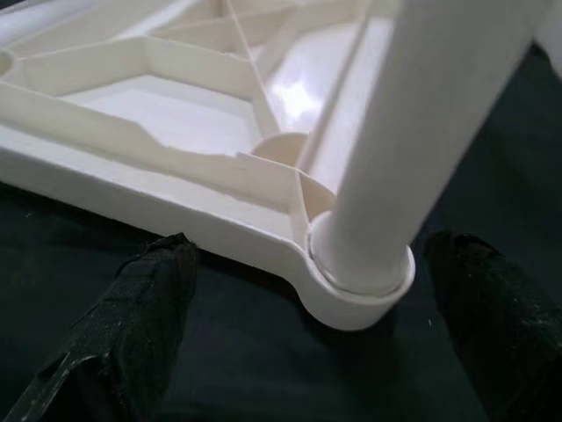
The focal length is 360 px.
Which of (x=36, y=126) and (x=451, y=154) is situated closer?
(x=451, y=154)

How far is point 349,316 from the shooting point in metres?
0.145

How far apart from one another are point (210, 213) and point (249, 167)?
3.3cm

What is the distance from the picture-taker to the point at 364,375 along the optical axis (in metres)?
0.146

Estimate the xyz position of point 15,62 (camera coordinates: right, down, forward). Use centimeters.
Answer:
(-17.2, -9.4, 23.1)

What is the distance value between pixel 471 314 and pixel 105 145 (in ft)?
0.604

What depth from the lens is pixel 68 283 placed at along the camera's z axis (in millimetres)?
162

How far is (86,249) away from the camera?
0.174 metres

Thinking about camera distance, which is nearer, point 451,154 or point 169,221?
point 451,154

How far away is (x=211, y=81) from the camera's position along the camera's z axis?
0.272 metres

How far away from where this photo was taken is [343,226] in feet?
0.405

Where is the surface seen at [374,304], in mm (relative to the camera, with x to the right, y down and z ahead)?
(37, 37, 136)

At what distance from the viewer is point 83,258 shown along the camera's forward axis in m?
0.171

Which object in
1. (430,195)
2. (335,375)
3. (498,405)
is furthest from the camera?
(335,375)

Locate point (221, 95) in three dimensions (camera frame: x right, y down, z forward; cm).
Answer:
(-4.5, -8.6, 27.4)

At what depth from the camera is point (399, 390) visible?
142 millimetres

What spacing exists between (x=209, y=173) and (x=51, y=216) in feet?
0.284

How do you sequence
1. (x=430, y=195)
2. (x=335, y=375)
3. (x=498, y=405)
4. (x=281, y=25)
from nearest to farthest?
(x=498, y=405), (x=430, y=195), (x=335, y=375), (x=281, y=25)

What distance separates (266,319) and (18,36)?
0.899 feet

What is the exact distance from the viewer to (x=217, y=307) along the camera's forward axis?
6.25 inches

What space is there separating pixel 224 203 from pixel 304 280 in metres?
0.055

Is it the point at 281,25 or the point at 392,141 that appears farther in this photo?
the point at 281,25
